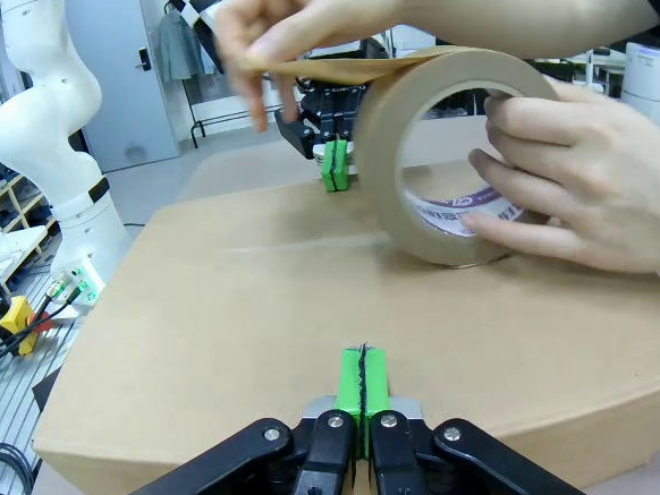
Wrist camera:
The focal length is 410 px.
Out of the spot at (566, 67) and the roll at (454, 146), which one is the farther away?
the spot at (566, 67)
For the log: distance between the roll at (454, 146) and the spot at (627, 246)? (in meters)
0.501 m
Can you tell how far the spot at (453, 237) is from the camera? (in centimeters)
20.5 cm
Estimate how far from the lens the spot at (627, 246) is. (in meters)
0.161 m
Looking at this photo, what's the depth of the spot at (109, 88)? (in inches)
132.6 in
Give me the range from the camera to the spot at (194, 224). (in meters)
0.313 m
